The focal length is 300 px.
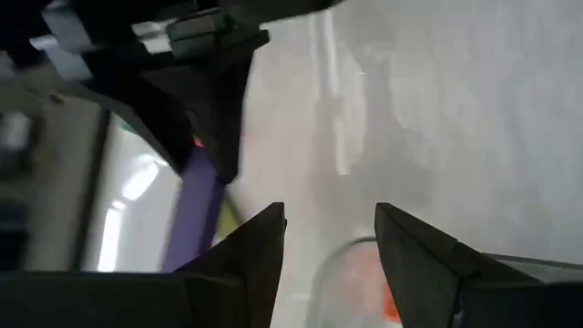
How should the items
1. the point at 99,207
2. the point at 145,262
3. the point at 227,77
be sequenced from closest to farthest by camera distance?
the point at 227,77, the point at 145,262, the point at 99,207

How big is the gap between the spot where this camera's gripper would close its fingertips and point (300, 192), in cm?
17.5

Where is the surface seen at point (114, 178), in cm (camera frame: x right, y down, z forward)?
(-26.5, 1.7, 43.1)

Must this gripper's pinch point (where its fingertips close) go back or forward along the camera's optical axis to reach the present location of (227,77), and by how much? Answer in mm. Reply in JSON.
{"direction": "forward", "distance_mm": 31}

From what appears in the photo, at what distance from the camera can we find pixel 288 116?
314 millimetres

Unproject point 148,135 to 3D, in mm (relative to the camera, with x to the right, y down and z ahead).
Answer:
(-77, -17, 155)

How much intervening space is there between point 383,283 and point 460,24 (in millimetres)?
230

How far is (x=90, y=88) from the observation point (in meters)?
0.134

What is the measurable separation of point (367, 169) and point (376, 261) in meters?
0.077

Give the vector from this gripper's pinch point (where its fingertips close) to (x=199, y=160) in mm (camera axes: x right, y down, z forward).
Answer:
(-64, -22, 57)

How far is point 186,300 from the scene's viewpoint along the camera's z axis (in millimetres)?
36

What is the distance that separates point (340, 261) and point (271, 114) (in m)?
0.170

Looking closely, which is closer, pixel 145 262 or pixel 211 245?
pixel 211 245

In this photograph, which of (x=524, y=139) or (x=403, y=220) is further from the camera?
(x=524, y=139)

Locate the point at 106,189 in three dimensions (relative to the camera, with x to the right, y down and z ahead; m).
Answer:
(-0.278, 0.034, 0.433)

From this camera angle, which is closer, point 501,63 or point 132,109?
point 132,109

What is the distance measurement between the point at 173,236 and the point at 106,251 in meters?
0.313

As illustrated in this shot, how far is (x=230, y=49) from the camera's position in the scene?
0.123 m

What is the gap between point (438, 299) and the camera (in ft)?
0.202

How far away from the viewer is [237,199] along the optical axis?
31.6 cm

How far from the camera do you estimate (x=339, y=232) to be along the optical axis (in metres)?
0.256

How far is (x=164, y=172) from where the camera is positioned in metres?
0.382

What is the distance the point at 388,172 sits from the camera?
0.250m

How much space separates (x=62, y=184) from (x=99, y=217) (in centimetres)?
15.2

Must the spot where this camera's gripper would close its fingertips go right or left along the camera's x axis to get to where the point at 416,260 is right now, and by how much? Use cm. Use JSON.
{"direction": "right", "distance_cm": 1.9}

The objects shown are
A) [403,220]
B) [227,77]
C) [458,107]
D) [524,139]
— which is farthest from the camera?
[458,107]

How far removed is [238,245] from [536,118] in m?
0.241
